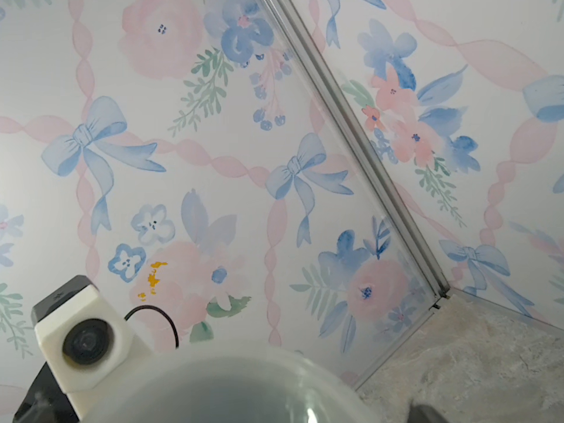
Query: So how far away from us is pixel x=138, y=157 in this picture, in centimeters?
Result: It's about 63.0 cm away.
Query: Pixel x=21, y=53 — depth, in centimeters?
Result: Somewhere near 53.8 cm.
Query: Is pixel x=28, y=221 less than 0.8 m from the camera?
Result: Yes.
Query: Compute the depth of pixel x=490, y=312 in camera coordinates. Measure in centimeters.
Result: Close to 76.8 cm.
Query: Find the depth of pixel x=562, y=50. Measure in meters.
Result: Estimated at 0.425 m.
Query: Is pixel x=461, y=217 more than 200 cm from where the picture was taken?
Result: No.
